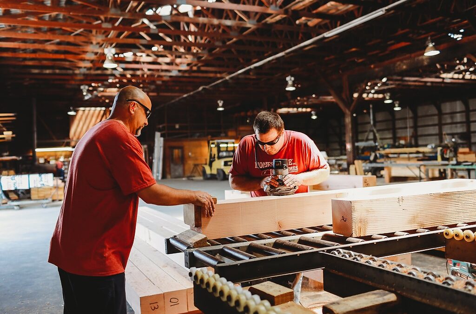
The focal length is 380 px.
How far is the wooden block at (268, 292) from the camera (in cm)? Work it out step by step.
Edge pixels: (251, 286), (293, 301)
True size ≈ 17.3 cm
Size in the image = √((293 - 251)² + (301 - 286)²) = 45 px
Depth = focal length · true size / size in the image = 380 · 17.3 / 45 = 146.1 cm
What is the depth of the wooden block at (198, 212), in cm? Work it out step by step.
Edge pixels: (185, 204), (215, 204)
True size ≈ 18.0 cm
Size in the image = 215 - 185 = 30 px
Depth = focal length · true size / size in the image = 380 · 18.0 / 30 = 228.0 cm
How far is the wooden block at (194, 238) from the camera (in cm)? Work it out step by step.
Edge pixels: (182, 232), (207, 245)
True size ≈ 15.6 cm
Size in the image = √((207 - 182)² + (245 - 232)²) = 28 px
Depth = focal length · true size / size in the image = 380 · 15.6 / 28 = 211.7 cm
